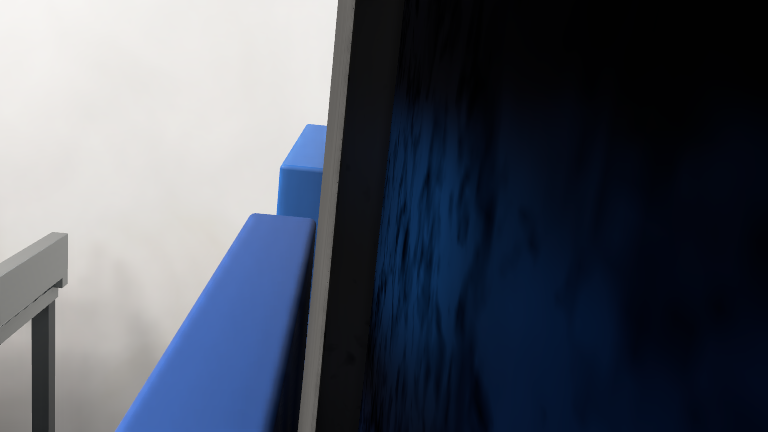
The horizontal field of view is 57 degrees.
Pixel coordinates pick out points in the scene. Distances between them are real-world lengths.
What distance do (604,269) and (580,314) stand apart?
11 mm

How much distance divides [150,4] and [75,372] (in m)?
0.831

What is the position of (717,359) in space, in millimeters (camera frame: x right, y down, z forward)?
(34, 14, 71)

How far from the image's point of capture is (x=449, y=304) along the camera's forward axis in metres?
0.228

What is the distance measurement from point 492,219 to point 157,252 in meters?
1.453

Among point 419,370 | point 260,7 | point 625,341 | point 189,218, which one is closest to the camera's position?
point 625,341

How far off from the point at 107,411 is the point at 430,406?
1.557 metres

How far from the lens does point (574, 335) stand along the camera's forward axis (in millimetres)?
112

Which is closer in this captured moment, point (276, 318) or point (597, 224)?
point (597, 224)

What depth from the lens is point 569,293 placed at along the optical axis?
0.116 meters

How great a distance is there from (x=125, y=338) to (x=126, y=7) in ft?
2.348

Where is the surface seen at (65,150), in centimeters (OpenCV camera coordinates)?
(-66.9, -13.8, 147.2)

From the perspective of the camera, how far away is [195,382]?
0.101m

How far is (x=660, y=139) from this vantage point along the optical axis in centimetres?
8.8

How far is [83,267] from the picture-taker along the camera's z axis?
60.27 inches

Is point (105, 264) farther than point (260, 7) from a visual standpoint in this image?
Yes

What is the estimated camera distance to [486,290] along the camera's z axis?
17.7 centimetres

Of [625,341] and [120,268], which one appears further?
[120,268]

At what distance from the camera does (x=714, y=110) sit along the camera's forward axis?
0.248 feet

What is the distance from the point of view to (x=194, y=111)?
4.811 feet

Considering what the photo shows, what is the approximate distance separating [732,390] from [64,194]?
1596 millimetres

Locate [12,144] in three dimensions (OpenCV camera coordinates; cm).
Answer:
(-77.6, -14.9, 146.5)

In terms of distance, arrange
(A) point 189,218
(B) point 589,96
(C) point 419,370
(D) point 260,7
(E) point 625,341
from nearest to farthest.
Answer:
(E) point 625,341 < (B) point 589,96 < (C) point 419,370 < (D) point 260,7 < (A) point 189,218
